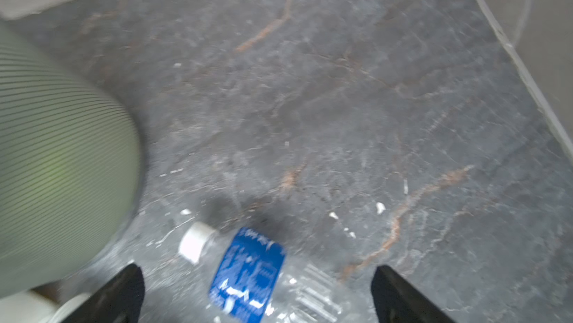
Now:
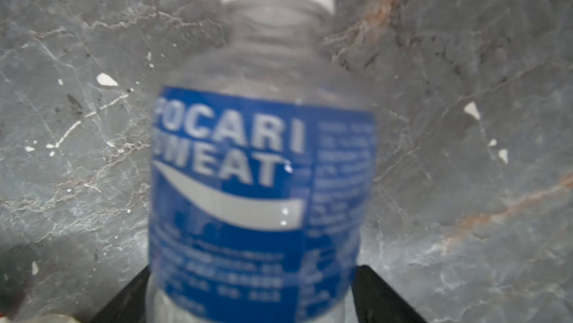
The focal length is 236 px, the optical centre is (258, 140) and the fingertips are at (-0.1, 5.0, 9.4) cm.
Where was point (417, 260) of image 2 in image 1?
[330, 291]
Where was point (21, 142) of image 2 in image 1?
[147, 240]
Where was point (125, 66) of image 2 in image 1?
[194, 206]
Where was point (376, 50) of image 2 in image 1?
[290, 193]
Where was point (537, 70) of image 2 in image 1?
[354, 197]
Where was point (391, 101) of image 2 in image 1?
[299, 213]
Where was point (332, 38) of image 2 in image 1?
[272, 190]
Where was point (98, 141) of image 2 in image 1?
[178, 239]
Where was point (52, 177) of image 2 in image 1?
[156, 257]
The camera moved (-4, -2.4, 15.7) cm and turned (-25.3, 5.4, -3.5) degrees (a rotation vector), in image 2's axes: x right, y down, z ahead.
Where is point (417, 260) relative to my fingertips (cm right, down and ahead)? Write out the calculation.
Match in image 1: (330, 291)
Lens distortion: small
With the camera's turn undone = (330, 291) rotated by (25.3, -5.4, 3.5) degrees = (292, 171)
Shift in x = 292 - 417 = -125 px
Pixels from centre = 292 - 258 = 34 px
Depth = (focal length × move right - pixels from centre × move ahead) / shift = (236 × (-4) - 34 × 15.7) / (-125) = (-944 - 533.8) / (-125) = -1477.8 / (-125) = 11.8 cm
Right of the camera ≈ 8.0 cm
Down from the camera ≈ 5.6 cm
From the fingertips = (right, down, depth) - fingertips = (8.0, 5.6, 11.8) - (-0.1, 5.0, 9.4) = (8.1, 0.6, 2.4) cm
Between the fingers? no
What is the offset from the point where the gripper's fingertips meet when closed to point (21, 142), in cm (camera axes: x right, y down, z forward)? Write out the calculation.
Match in image 1: (147, 240)
Lens distortion: small
With the camera's turn undone = (147, 240) rotated by (25.3, -5.4, 3.5) degrees = (125, 125)
Shift in x = 125 - 21 = 104 px
Pixels from centre = 125 - 258 = -133 px
Depth = (focal length × move right - pixels from centre × move ahead) / shift = (236 × (-4) - (-133) × 15.7) / 104 = (-944 - (-2088.1)) / 104 = 1144.1 / 104 = 11.0 cm
Right of the camera = (x - centre x) × depth / focal length = (21 - 258) × 11.0 / 236 = -11.0 cm
Down from the camera = (y - centre y) × depth / focal length = (142 - 140) × 11.0 / 236 = 0.1 cm
From the fingertips = (right, down, depth) - fingertips = (-11.0, 0.1, 11.0) - (-0.1, 5.0, 9.4) = (-10.9, -4.9, 1.6) cm
Between the fingers? no
